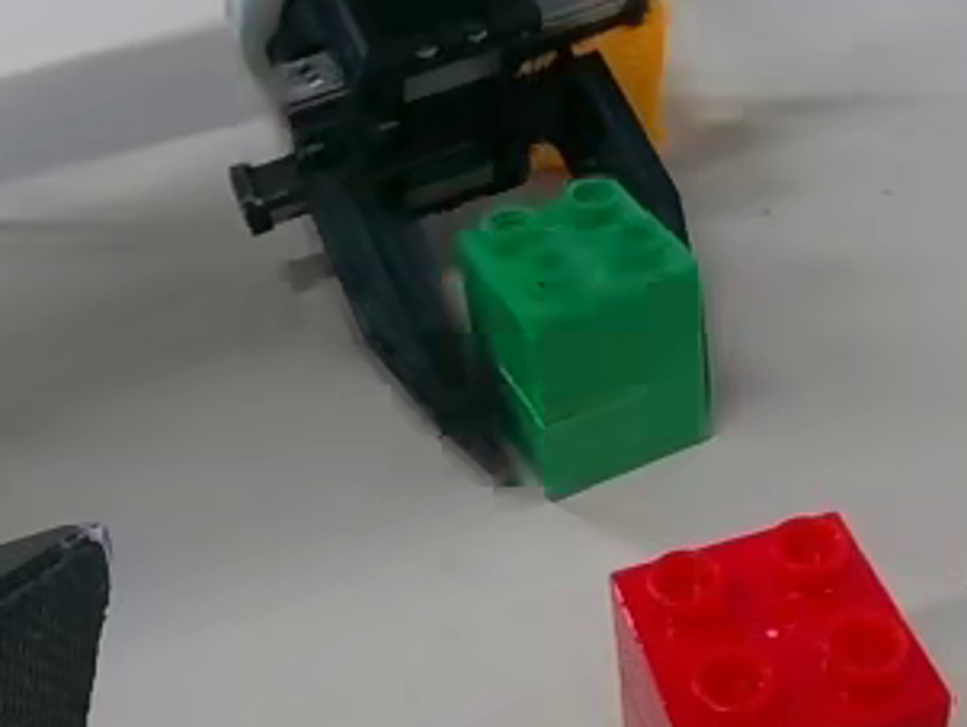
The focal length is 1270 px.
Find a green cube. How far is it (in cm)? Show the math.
Location: (587, 293)
Endpoints: (476, 325), (696, 267)
Size in pixels = √((696 − 476)² + (325 − 267)²) = 228 px
Physical size ≈ 3.8 cm
Depth = focal length × physical size / size in pixels = 1270 × 3.8 / 228 = 21.2 cm
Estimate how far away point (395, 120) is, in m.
0.236
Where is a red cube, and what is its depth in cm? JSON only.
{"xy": [786, 706], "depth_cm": 13.6}
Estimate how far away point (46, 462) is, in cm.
24.4
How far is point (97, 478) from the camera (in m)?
0.238
